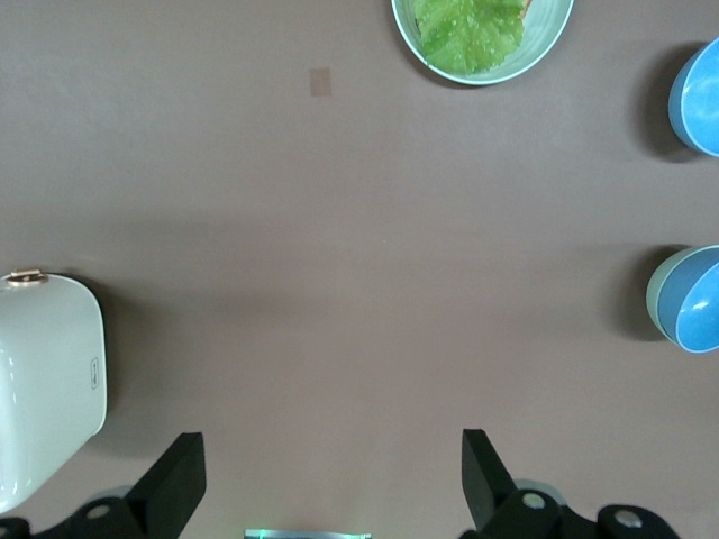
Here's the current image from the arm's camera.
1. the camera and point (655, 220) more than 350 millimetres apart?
yes
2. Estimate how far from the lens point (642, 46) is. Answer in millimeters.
496 millimetres
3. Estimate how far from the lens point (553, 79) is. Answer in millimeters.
503 millimetres
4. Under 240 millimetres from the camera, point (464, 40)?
no
